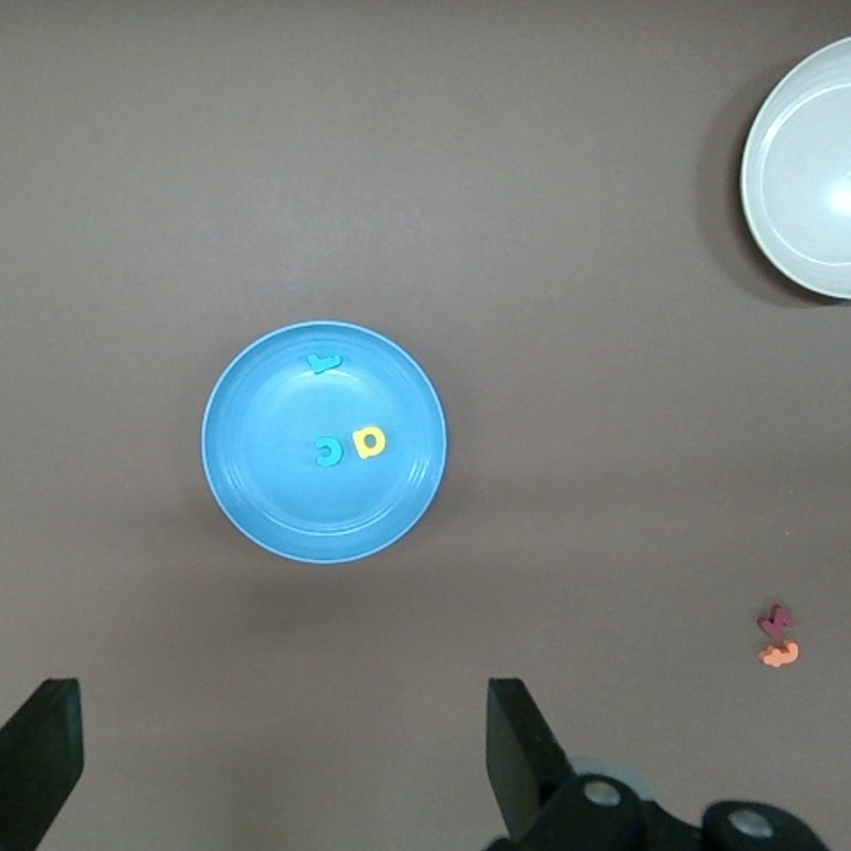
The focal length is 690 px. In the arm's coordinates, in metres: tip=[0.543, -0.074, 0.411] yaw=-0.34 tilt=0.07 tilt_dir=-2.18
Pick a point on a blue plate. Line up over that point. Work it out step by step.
Blue plate: at (321, 424)
Where the gripper would land: (327, 429)
Error right in the picture ~ -0.005 m
Error up in the picture ~ 0.005 m
Picture right, in the arm's axes = (cos(yaw), sin(yaw)) = (cos(-0.34), sin(-0.34)) = (0.943, -0.333)
Picture up, in the arm's axes = (-sin(yaw), cos(yaw)) = (0.333, 0.943)
Move = error right * picture right + error up * picture up = -0.005 * (0.943, -0.333) + 0.005 * (0.333, 0.943) = (-0.003, 0.006) m
Goal = tip + move = (0.543, -0.074) + (-0.003, 0.006) = (0.540, -0.068) m
Length of the move = sqrt((-0.003)**2 + 0.006**2) = 0.007 m
Lined up before moving (within 0.02 m)? 0.007 < 0.02, so yes
